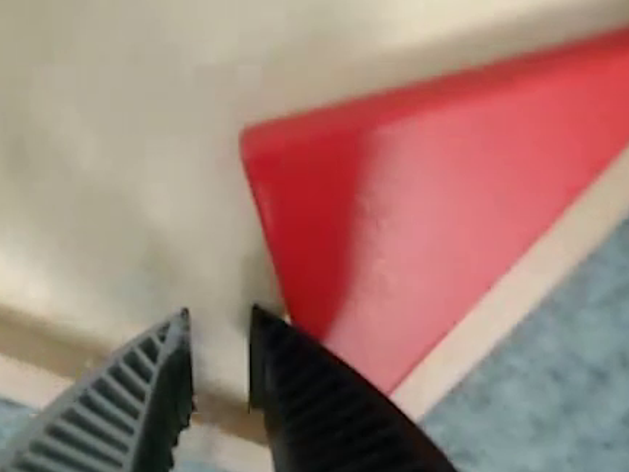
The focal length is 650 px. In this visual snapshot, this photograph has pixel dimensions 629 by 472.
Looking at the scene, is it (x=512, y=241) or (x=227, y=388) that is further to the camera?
(x=227, y=388)

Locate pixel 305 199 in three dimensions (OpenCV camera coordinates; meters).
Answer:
(-0.001, -0.006, 0.107)

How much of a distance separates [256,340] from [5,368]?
0.159 feet

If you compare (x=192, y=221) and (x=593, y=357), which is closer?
(x=192, y=221)

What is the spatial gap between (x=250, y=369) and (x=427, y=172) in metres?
0.049

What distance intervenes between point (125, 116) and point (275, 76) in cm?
2.5

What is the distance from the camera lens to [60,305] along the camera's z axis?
12.2 cm

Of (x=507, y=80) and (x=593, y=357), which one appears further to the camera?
(x=593, y=357)

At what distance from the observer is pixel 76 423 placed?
3.69 inches

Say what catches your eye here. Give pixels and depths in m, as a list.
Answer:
- red triangle (436, 214): 0.110 m

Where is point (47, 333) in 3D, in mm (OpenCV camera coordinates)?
(-53, 19, 125)

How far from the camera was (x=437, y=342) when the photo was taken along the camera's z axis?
0.124m

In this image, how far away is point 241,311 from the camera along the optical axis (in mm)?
127

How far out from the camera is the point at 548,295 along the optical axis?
0.434ft

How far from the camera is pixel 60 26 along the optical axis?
9.7 cm

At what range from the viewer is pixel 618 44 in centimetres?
10.1

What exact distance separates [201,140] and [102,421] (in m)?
0.047

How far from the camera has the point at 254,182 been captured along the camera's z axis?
0.104m
